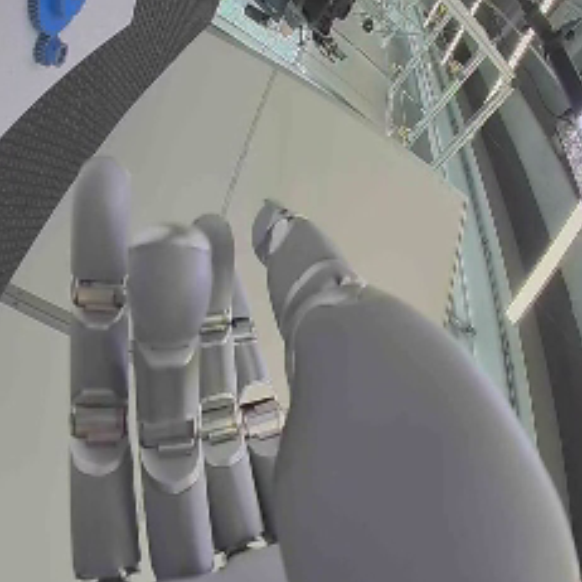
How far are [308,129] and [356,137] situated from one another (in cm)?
18.2

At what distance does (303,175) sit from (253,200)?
7.41 inches

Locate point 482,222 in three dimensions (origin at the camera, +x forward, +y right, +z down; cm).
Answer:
(220.4, 137.4, -42.3)

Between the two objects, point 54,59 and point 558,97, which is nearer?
point 54,59

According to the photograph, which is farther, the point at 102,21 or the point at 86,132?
the point at 86,132

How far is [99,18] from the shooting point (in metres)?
0.266

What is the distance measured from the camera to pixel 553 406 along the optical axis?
1661 millimetres

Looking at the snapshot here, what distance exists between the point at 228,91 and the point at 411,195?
725mm

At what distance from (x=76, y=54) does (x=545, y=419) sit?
7.568 feet

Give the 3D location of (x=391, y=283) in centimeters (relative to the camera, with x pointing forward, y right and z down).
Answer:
(113.8, 34.6, -2.3)

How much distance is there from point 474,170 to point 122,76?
2.548 meters

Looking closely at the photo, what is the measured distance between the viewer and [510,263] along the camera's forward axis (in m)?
2.008

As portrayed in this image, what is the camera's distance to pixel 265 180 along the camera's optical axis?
108.1 cm

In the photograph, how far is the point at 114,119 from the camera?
429 mm

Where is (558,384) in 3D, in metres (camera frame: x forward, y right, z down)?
(1.681, 1.679, 0.439)

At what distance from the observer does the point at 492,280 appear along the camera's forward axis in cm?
205.1

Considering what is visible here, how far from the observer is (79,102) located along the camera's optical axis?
305mm

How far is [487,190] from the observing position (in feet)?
7.369

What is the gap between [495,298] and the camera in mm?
2014

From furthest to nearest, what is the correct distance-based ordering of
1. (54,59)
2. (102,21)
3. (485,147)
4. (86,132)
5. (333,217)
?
(485,147)
(333,217)
(86,132)
(102,21)
(54,59)

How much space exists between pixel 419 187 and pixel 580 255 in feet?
4.833

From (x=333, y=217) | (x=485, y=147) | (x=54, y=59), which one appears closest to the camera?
(x=54, y=59)

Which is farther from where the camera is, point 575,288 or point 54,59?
point 575,288
